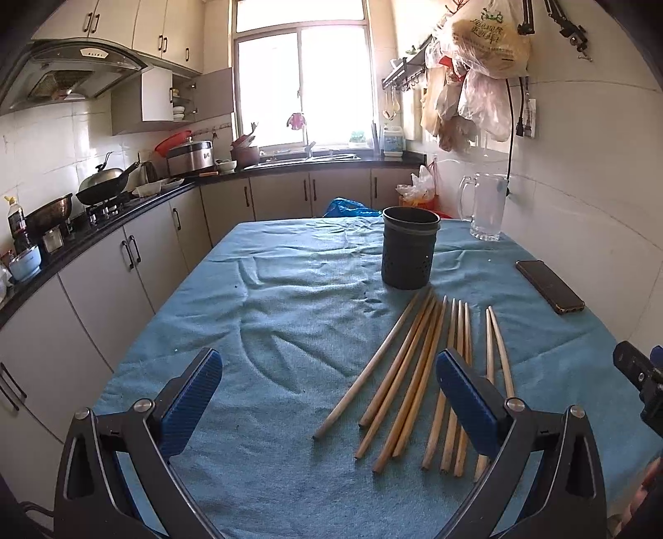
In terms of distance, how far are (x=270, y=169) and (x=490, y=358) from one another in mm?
1477

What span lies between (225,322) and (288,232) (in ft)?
1.02

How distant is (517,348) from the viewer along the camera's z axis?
231 mm

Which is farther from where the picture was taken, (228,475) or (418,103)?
(418,103)

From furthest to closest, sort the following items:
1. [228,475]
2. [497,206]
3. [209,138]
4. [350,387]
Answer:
[209,138] > [497,206] > [350,387] > [228,475]

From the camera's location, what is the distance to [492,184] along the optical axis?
1.490 feet

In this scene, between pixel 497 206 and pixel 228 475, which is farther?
pixel 497 206

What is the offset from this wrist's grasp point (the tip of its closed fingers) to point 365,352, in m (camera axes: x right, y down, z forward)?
(0.037, 0.044, 0.125)

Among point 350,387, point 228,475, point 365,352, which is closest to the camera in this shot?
point 228,475

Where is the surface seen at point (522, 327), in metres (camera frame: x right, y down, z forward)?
(0.253, 0.067, 0.259)

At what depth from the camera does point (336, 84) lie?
1.63m

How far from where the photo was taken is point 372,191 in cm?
146.1

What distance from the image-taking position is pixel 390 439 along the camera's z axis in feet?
0.53

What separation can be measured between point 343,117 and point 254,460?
2.15m

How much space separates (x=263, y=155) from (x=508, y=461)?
2183mm

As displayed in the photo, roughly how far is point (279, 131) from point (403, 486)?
221.2 cm

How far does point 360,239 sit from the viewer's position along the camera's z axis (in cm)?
51.7

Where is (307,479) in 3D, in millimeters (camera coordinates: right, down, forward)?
(-16, 146, 141)

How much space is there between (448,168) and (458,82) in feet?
1.51

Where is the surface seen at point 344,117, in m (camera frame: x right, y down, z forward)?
(0.120, -1.271, 1.765)

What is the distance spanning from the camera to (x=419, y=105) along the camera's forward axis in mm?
1242

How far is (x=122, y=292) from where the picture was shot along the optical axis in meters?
0.78

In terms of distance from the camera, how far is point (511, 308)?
0.30 metres

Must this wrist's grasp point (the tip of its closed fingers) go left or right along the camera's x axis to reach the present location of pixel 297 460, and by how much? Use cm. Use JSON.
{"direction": "left", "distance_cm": 2.4}

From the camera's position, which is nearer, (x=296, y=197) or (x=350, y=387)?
(x=350, y=387)

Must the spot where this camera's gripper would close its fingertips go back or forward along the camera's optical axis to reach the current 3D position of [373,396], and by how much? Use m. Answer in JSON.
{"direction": "forward", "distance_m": 0.076}

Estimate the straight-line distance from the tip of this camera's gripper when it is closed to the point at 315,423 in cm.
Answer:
10.2
